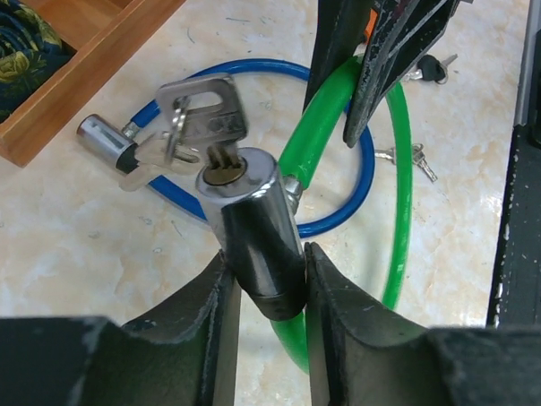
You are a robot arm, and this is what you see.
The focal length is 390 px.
Comparing the spot at x=118, y=252 and the spot at x=465, y=359, the more distant object is the spot at x=118, y=252.
The z-distance from the camera to the spot at x=518, y=298 is 0.367 meters.
Relative to the camera, the spot at x=333, y=322 sits at a depth of 0.081 meters.
In terms of distance to the camera, between the spot at x=372, y=103 and the spot at x=107, y=86 the larger belongs to the spot at x=107, y=86.
